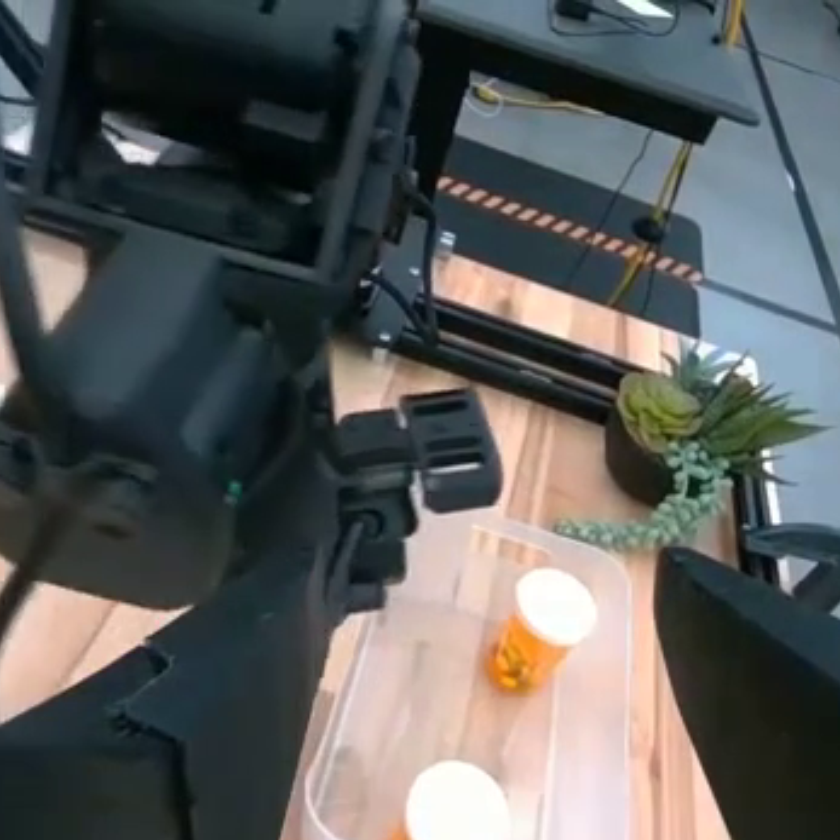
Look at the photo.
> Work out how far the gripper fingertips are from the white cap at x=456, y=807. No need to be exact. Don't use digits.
twenty-seven centimetres
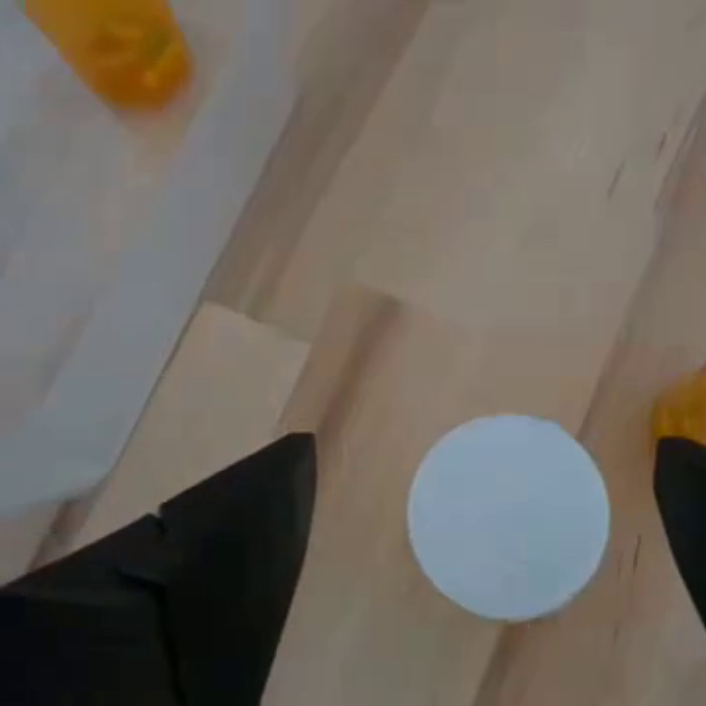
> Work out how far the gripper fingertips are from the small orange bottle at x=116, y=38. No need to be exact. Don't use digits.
eighteen centimetres
